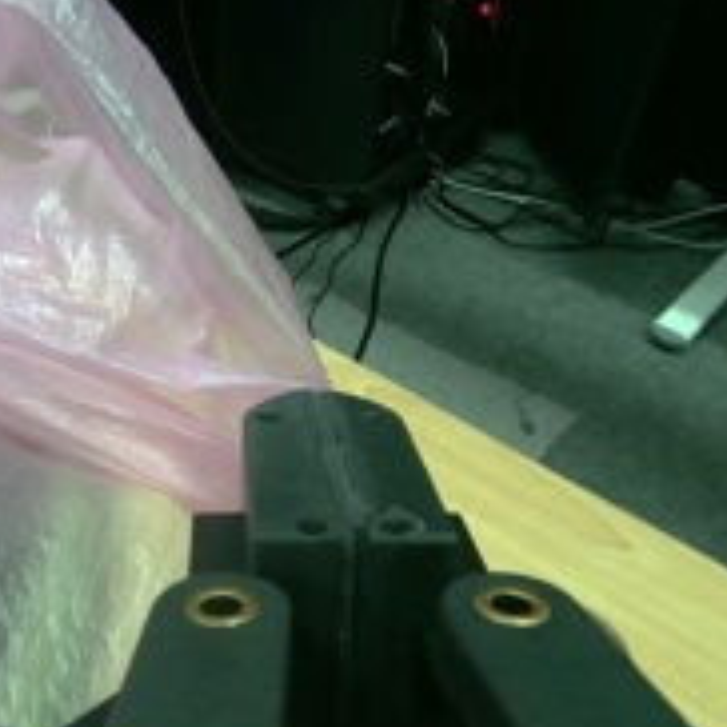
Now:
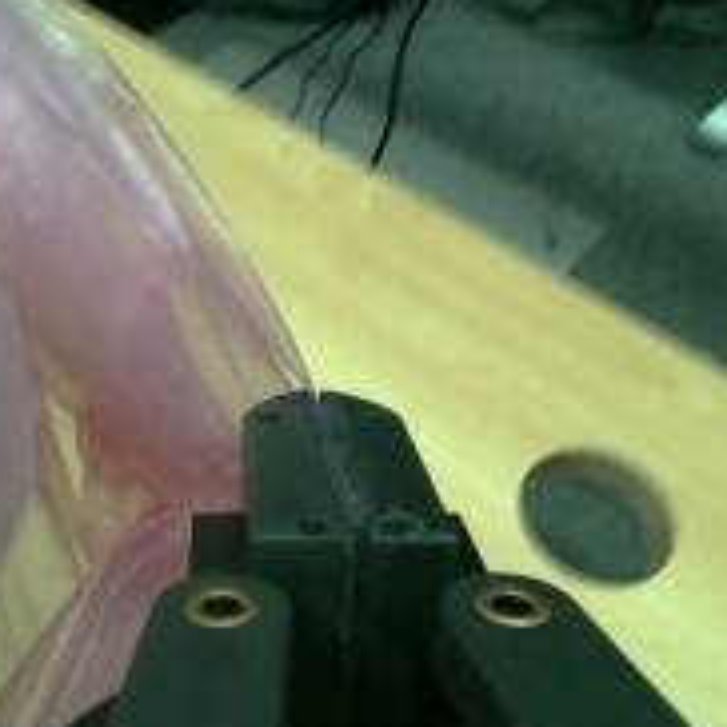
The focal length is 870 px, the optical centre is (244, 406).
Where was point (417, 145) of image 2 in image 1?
[398, 338]
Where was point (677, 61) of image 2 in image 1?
[629, 267]
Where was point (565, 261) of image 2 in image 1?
[540, 444]
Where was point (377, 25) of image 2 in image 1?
[358, 233]
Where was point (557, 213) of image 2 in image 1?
[530, 401]
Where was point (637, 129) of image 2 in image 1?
[598, 326]
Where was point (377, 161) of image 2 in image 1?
[361, 352]
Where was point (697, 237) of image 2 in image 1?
[661, 424]
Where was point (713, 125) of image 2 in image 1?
[667, 323]
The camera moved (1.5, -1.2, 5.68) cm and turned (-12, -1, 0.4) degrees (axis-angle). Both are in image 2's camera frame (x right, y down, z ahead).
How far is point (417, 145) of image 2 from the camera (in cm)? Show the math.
In image 1: (398, 338)
Lens distortion: small
Without the rotation = (398, 338) rotated by (12, 1, -0.4) degrees = (419, 147)
Shift in x = 419 − 417 = 2 px, too small to triangulate
Depth ≈ 138.5 cm
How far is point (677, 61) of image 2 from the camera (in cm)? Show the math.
In image 1: (629, 267)
Lens distortion: small
Without the rotation = (629, 267) rotated by (12, 1, -0.4) degrees = (669, 66)
Shift in x = 669 − 677 = -8 px, too small to triangulate
Depth ≈ 153.1 cm
